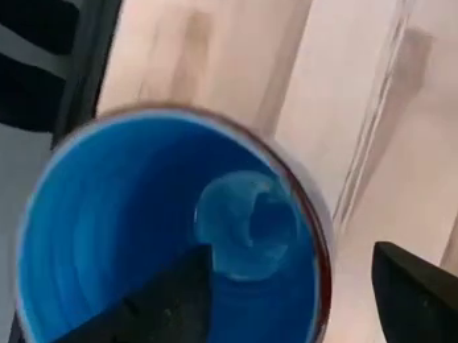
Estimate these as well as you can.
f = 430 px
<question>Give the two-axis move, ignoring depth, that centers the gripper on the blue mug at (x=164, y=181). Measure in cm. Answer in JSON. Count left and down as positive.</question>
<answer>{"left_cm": 4.5, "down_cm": -0.2}</answer>
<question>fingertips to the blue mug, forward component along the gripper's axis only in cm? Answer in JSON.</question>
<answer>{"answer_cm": 5.6}</answer>
